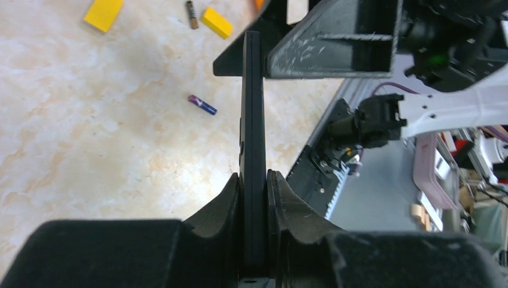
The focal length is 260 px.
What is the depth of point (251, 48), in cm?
16.7
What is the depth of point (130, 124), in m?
0.32
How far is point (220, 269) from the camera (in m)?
0.07
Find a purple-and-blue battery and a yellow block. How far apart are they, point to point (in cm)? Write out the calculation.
Purple-and-blue battery: pixel (200, 103), depth ≈ 37.3 cm
Yellow block: pixel (103, 16), depth ≈ 30.7 cm
Offset in the image plane ≈ 13.9 cm
Depth offset = 37.3 - 30.7 = 6.6 cm
Distance = √(offset in the image plane² + depth offset²) = √(13.9² + 6.6²) = 15.4 cm
